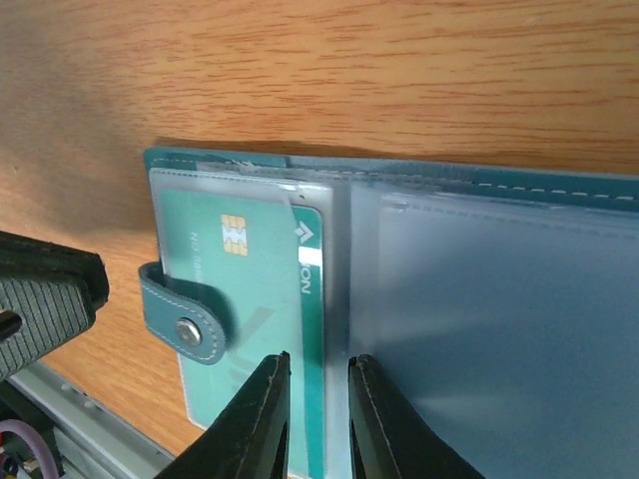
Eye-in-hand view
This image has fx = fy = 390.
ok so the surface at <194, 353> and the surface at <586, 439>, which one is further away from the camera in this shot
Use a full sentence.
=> Of the surface at <194, 353> and the surface at <586, 439>, the camera is farther from the surface at <194, 353>.
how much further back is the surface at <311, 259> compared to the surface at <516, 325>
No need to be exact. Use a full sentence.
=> How much farther the surface at <311, 259> is than the surface at <516, 325> from the camera: 2 centimetres.
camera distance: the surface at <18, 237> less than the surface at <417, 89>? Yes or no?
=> no
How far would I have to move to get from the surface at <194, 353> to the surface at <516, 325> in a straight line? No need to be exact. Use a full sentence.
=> The 3D distance between the surface at <194, 353> and the surface at <516, 325> comes to 9 centimetres.
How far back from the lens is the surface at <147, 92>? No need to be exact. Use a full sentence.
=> The camera depth at the surface at <147, 92> is 12 centimetres.
